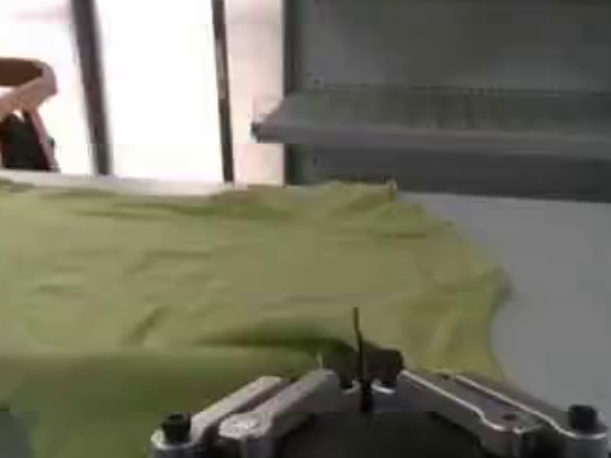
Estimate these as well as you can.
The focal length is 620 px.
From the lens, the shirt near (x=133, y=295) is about 17.1 in away.
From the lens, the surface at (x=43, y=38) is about 77.3 in away.
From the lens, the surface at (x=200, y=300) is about 16.8 in away.
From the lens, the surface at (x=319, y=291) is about 17.1 in away.
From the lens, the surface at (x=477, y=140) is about 43.3 in away.
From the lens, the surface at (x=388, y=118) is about 48.0 in away.
